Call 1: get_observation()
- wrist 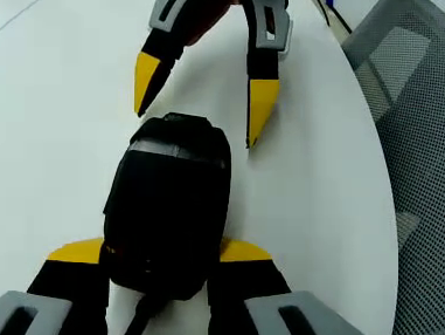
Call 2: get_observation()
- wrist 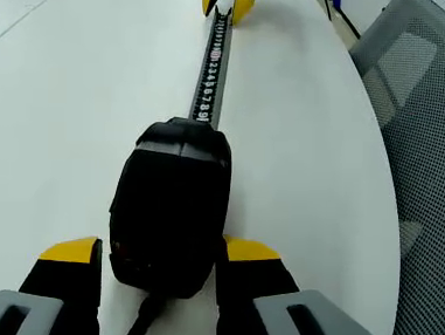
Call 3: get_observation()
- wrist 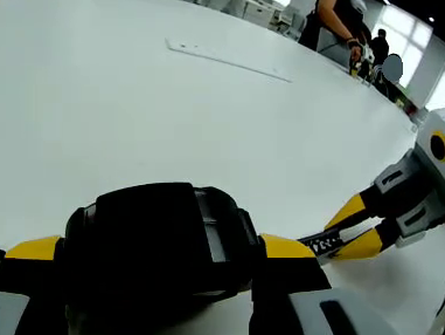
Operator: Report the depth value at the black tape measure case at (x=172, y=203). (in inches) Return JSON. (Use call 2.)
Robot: {"answer_in": 3.1}
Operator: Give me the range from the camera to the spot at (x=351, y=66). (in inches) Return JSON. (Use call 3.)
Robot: {"answer_in": 46.9}
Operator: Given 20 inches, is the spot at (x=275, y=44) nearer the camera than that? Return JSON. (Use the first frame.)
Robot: {"answer": true}
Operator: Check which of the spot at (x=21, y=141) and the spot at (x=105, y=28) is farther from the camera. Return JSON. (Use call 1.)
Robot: {"answer": "spot at (x=105, y=28)"}
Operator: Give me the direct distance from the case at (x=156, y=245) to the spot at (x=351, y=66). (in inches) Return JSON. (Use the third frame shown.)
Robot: {"answer_in": 58.0}
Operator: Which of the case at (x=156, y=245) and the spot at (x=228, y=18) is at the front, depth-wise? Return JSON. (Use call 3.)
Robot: {"answer": "case at (x=156, y=245)"}
